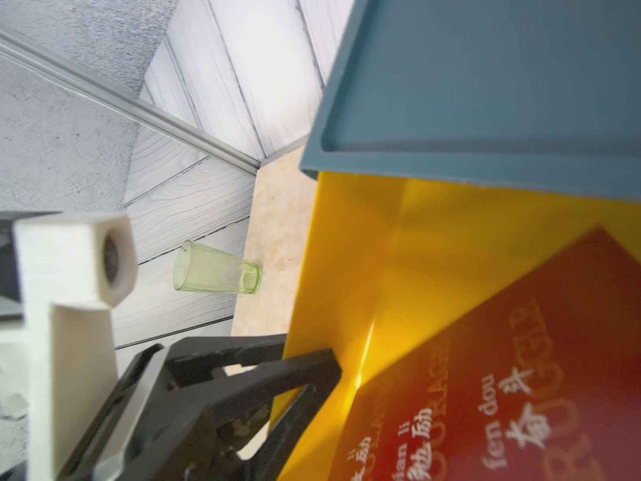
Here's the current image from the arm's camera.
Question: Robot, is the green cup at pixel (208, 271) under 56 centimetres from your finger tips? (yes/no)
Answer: Yes.

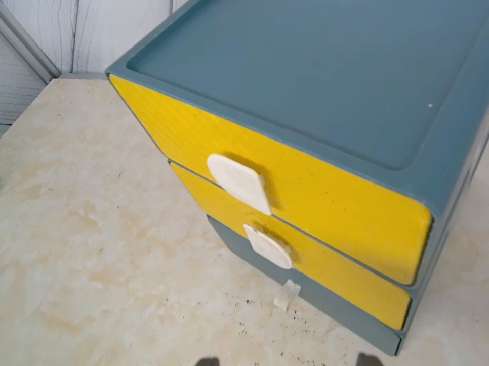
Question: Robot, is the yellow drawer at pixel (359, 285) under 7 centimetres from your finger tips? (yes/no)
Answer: No.

